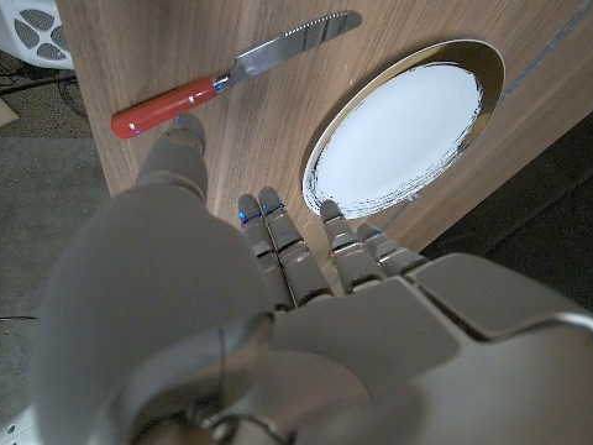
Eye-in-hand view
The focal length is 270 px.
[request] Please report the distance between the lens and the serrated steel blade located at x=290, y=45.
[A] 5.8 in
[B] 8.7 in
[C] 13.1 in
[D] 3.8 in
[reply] [B] 8.7 in
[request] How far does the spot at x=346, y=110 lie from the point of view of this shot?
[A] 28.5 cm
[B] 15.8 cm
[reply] [A] 28.5 cm
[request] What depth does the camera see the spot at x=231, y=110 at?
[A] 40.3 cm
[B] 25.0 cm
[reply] [B] 25.0 cm
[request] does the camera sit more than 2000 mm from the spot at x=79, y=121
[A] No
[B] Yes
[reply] [A] No
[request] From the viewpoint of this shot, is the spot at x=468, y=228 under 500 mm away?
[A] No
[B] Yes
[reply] [A] No
